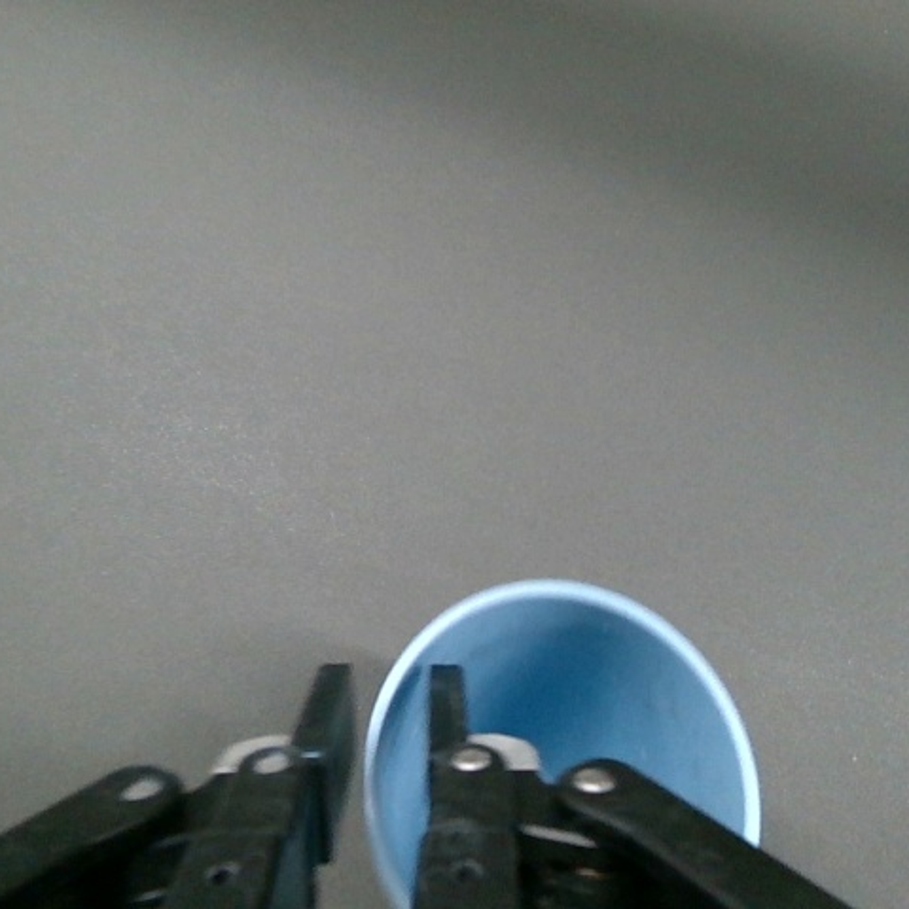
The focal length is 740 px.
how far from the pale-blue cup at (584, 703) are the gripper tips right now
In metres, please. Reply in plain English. Straight-line range from the fingertips to the pale-blue cup at (584, 703): 0.059 metres.
